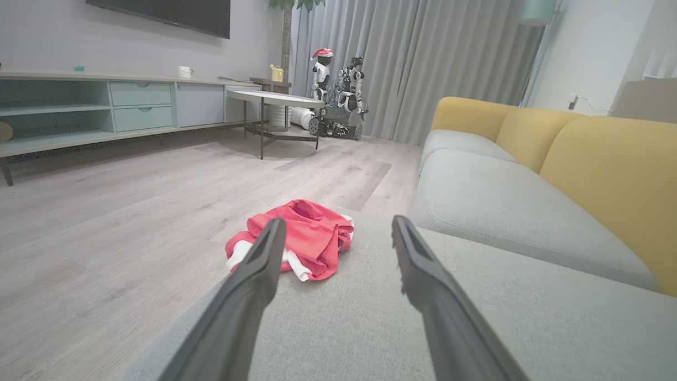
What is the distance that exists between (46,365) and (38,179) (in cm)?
128.1

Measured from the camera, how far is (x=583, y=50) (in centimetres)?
202.1

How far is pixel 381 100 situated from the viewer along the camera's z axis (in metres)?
3.840

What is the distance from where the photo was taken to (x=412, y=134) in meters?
3.848

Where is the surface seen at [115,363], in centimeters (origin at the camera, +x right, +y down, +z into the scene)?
(-50.2, 38.9, 56.0)

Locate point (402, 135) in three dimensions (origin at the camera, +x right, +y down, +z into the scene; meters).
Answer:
(0.908, -0.782, 3.890)

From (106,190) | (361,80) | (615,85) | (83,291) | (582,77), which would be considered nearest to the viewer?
(83,291)

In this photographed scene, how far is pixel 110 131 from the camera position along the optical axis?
159.1 cm

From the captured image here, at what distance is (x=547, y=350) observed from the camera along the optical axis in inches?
11.11

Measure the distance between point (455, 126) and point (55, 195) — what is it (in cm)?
310.5

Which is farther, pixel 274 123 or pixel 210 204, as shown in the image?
pixel 274 123

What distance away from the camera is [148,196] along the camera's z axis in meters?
1.309

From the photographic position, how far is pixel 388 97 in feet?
12.454

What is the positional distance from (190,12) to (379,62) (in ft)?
7.729

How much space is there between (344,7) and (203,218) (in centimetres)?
364.3

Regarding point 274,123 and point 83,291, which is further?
point 274,123

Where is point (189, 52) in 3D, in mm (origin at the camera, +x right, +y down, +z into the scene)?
(-1301, -1203, 2344)

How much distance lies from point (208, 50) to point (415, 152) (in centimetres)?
246.0

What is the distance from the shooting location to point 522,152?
179.5 centimetres

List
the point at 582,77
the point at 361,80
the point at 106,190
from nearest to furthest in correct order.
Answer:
the point at 106,190, the point at 582,77, the point at 361,80

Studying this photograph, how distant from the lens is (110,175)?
4.808ft

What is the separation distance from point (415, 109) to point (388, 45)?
902 millimetres

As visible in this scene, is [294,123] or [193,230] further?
[294,123]
